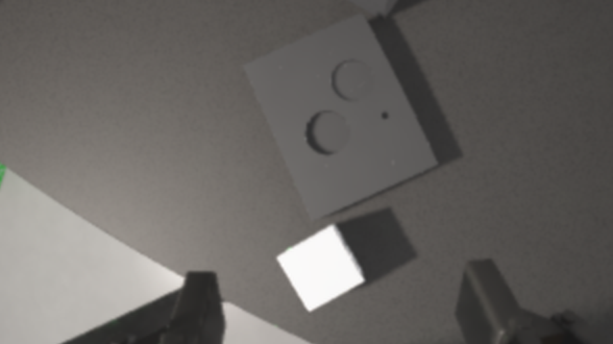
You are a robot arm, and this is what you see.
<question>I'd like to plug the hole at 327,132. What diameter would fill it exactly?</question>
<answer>About 0.04 m</answer>
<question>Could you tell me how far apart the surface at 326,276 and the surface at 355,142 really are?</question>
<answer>About 0.12 m</answer>
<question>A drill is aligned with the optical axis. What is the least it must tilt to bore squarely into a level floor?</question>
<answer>About 7 degrees</answer>
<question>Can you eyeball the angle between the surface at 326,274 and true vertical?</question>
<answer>About 90 degrees</answer>
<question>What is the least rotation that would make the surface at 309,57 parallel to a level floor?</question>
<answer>About 0 degrees</answer>
